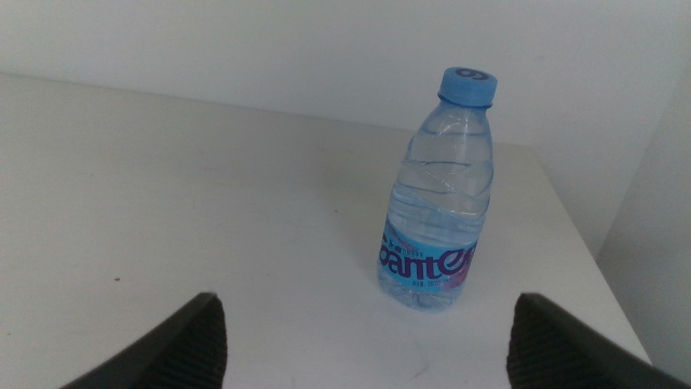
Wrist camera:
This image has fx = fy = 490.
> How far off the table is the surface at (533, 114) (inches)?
roughly 1.9 inches
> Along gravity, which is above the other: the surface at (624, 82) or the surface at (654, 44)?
the surface at (654, 44)
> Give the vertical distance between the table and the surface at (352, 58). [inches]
roughly 3.4 inches
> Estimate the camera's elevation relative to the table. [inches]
roughly 9.3 inches
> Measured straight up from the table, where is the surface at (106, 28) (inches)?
roughly 3.1 inches
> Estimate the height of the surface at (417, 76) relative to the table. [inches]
roughly 3.0 inches
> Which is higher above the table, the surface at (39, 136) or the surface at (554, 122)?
the surface at (554, 122)
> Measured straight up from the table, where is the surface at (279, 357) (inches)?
roughly 0.0 inches
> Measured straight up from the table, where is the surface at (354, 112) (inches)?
roughly 0.8 inches
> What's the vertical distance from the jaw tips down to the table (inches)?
roughly 5.9 inches
